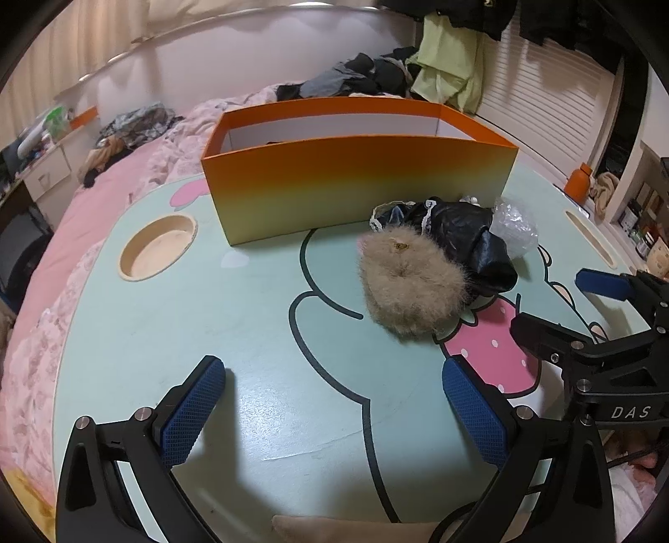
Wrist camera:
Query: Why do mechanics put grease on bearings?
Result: Grease reduces friction and wear between the moving parts.
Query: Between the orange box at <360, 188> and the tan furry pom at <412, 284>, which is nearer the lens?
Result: the tan furry pom
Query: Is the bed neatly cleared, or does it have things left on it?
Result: It has clothes piled on it.
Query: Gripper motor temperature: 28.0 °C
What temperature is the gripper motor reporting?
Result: 28.0 °C
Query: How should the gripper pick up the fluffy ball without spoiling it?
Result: Close the fingers gently around its middle and lift slowly so the fur isn't pulled or crushed.
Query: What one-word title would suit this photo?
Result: Bedroom
